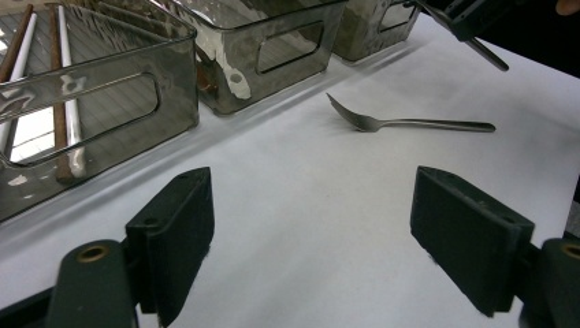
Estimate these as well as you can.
closer to camera (point column 3, row 211 vs point column 361, row 38)	Point column 3, row 211
point column 550, row 183 depth estimate	26.8 cm
point column 263, row 245 camera distance	18.1 cm
d_depth(point column 506, row 178, point column 22, row 260)	11.0 cm
